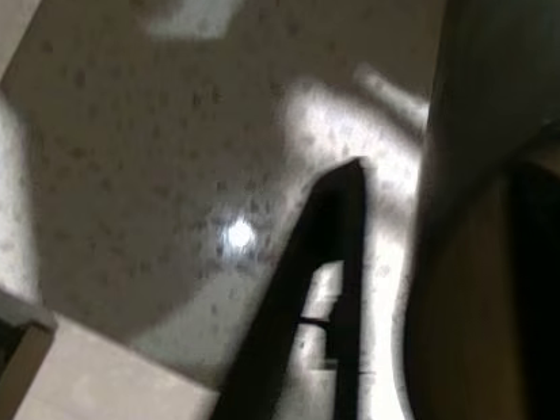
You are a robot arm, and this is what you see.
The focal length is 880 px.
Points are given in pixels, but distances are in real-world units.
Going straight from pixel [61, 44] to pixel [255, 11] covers 5 centimeters.
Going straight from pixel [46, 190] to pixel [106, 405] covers 132 centimeters.
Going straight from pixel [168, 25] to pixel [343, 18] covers 4 centimeters.
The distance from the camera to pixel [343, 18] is 21 centimeters.
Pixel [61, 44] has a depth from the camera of 22 centimeters.
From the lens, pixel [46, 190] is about 24 centimeters away.
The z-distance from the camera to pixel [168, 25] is 21 centimeters.
